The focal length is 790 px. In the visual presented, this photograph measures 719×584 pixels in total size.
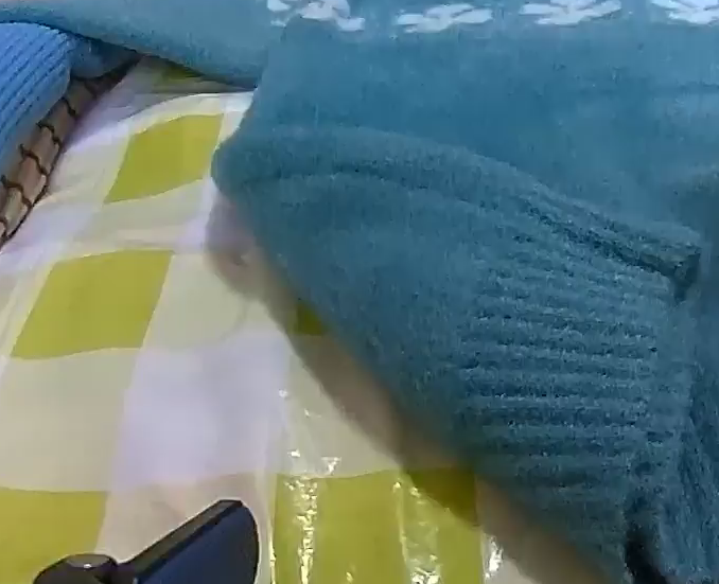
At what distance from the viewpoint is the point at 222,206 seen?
329 millimetres

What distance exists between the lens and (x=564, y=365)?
0.184 m

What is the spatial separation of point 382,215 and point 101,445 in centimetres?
11.2

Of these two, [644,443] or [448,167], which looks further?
[448,167]

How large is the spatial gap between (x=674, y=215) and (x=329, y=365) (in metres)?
0.124

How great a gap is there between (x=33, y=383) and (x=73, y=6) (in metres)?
0.228

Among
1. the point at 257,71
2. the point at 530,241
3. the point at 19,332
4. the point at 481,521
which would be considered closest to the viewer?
the point at 481,521

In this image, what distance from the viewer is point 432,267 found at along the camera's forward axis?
8.45 inches

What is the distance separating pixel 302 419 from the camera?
229mm

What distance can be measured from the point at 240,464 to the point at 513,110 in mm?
188

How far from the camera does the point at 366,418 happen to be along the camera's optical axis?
22.5cm

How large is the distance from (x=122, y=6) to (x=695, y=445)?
39.3cm

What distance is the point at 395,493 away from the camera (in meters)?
0.204

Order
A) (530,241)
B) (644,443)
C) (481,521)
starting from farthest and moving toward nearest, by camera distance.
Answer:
(530,241)
(481,521)
(644,443)

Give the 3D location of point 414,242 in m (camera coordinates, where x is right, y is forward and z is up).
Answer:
(0.015, 0.223, 0.014)

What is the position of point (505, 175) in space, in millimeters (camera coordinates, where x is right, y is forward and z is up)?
(43, 233, 35)

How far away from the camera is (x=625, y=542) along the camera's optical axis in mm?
153

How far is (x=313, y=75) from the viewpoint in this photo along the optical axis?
1.221 ft

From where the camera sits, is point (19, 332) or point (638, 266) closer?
point (638, 266)

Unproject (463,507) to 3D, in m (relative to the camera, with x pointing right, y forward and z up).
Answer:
(0.026, 0.197, -0.055)

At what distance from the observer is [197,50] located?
1.335ft

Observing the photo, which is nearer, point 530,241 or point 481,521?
point 481,521

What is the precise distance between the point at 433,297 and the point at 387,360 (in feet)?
0.068
